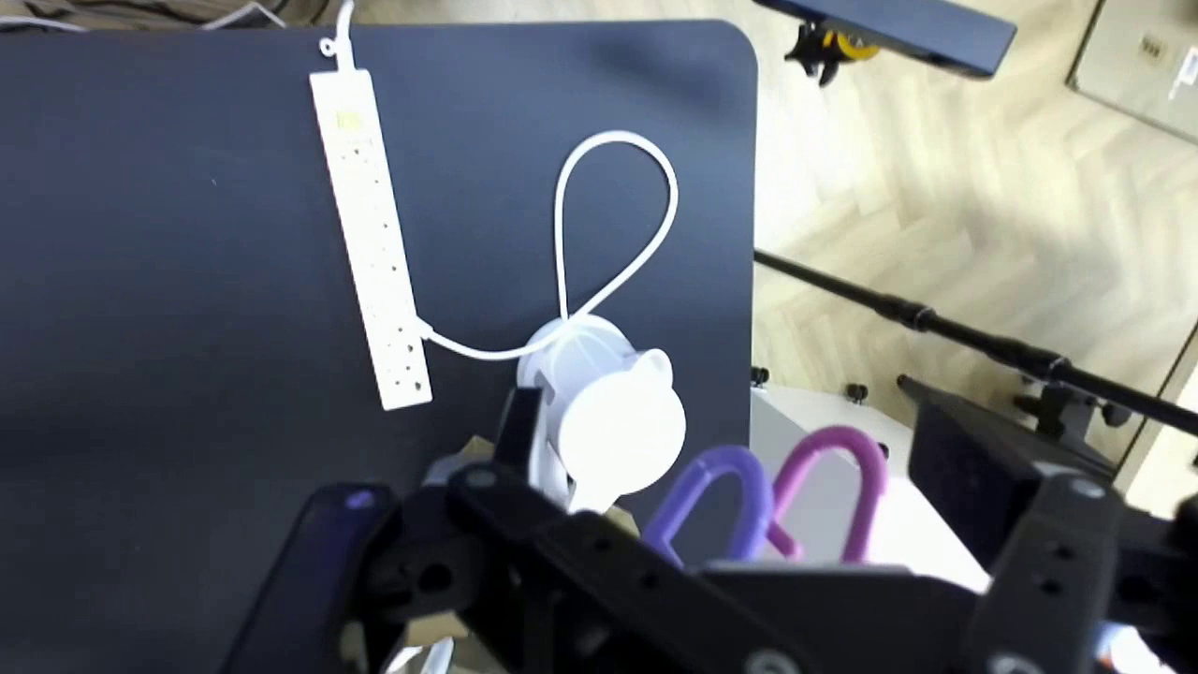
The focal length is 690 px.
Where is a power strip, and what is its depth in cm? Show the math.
Position in the image: (343, 87)
Edge pixels: (338, 70), (404, 406)
Size in pixels = √((404 - 338)² + (406 - 70)²) = 342 px
Real size ≈ 32.8 cm
Depth = focal length × real size / size in pixels = 690 × 32.8 / 342 = 66.2 cm
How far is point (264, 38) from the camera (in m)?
0.603
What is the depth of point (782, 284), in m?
1.747
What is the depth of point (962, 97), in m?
1.731
